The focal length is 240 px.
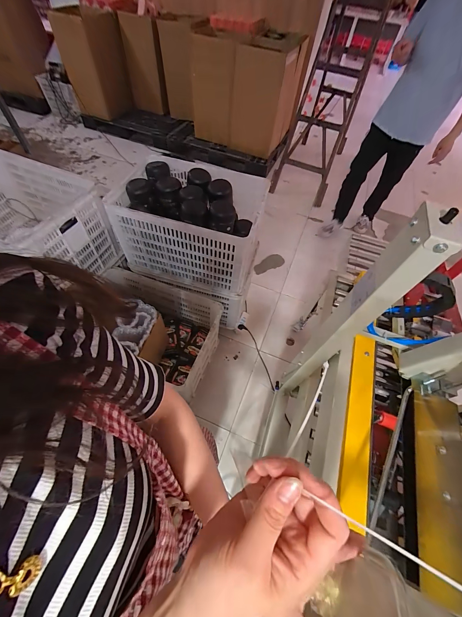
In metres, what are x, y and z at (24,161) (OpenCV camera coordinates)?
(-0.890, -0.635, 1.030)

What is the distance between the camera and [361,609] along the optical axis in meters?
0.27

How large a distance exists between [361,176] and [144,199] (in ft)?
4.88

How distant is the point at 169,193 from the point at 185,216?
0.14m

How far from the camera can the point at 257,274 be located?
183.6 centimetres

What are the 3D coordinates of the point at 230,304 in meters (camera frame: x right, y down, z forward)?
(-0.005, -0.023, 1.208)

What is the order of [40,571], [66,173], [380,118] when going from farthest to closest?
1. [380,118]
2. [66,173]
3. [40,571]

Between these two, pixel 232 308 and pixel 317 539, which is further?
pixel 232 308

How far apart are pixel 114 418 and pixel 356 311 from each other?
51.6cm

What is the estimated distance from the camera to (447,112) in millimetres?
1314

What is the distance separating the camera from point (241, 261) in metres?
0.95

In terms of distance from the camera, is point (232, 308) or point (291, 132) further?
point (291, 132)

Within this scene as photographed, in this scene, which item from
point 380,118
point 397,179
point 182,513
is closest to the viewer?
point 182,513

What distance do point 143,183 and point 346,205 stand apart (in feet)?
5.04

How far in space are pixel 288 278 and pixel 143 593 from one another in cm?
173.8

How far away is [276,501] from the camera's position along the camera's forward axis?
0.16 m

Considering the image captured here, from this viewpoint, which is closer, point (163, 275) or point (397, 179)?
point (163, 275)

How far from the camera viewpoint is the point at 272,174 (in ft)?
6.92

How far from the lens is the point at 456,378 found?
1.987 ft

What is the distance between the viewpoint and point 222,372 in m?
1.43

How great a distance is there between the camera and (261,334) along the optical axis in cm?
162.5

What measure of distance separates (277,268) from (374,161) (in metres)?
0.92

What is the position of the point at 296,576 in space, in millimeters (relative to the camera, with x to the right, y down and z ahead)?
(41, 169, 153)
